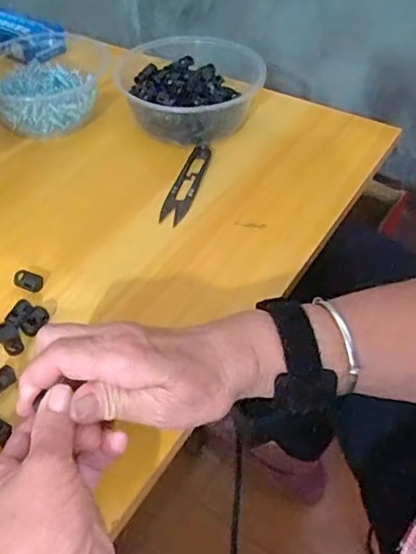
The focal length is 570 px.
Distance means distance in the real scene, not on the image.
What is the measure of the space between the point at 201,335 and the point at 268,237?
16.7 cm

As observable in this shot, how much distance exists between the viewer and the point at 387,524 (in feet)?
1.639

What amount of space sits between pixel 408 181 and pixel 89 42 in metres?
0.650

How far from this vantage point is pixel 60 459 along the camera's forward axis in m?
0.267

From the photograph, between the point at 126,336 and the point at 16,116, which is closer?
the point at 126,336

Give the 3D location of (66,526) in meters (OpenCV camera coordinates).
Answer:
(-0.061, 0.106, 0.245)

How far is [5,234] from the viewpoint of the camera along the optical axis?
1.509ft

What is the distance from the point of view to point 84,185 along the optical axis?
50.3 centimetres

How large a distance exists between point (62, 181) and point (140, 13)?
73.8 cm

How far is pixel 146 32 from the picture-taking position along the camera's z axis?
1142 mm

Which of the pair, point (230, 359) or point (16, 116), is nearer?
point (230, 359)

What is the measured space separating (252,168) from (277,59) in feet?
2.111

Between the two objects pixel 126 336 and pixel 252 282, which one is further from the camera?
pixel 252 282

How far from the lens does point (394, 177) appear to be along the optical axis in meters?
1.054

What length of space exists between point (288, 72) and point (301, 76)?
3.0 centimetres

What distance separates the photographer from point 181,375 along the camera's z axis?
295mm

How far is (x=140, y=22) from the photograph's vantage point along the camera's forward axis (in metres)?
1.121

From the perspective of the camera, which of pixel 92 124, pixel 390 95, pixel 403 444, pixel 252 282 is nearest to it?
pixel 252 282

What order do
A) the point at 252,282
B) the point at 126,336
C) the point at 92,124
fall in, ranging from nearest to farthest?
the point at 126,336 → the point at 252,282 → the point at 92,124

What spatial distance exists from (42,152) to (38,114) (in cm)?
3.8

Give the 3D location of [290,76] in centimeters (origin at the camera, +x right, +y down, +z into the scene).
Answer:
(15.1, -36.7, 103.7)

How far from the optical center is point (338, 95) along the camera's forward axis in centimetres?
110.2

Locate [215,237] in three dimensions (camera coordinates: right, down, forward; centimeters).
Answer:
(0.6, -3.3, 45.9)
